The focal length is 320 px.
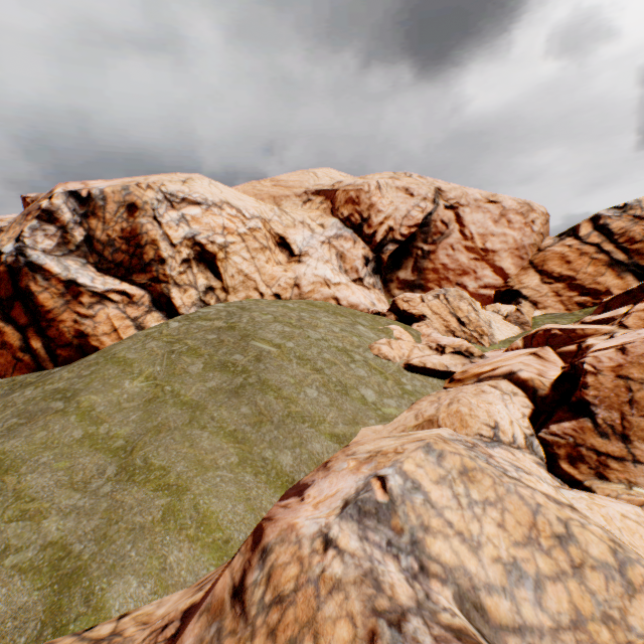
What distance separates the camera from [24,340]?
22766 millimetres

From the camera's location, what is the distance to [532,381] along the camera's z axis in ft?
49.6

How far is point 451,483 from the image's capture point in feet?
14.6

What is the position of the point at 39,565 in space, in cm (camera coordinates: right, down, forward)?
(-763, 657, 870)

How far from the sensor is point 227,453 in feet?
41.0

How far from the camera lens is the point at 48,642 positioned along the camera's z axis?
271 inches

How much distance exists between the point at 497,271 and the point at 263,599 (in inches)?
1692

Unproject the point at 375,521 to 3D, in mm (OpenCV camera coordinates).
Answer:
(641, 2379, 3836)

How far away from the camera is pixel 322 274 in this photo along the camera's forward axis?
33.8 metres

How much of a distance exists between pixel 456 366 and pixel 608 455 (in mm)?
9878

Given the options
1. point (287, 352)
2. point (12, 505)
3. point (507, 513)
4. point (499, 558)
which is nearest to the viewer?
point (499, 558)

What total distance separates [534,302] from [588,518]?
36.6m

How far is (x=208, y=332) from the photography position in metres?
21.6

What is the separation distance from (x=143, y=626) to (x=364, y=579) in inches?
240

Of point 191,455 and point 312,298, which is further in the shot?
point 312,298

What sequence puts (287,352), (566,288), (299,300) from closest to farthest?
(287,352) < (299,300) < (566,288)

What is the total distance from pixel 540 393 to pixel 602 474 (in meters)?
4.69

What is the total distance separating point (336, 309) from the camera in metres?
29.0

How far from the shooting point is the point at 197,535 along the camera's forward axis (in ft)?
30.8

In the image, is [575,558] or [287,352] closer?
[575,558]

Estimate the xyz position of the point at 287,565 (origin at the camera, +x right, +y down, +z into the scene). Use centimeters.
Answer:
(-38, 264, 349)

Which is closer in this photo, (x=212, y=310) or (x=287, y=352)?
(x=287, y=352)

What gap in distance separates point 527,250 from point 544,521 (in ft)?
142
